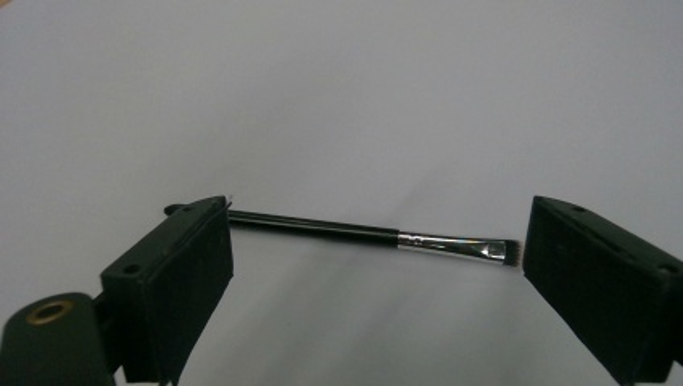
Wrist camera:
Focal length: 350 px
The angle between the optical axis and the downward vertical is 23 deg.
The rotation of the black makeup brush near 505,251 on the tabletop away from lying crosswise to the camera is 10 deg.
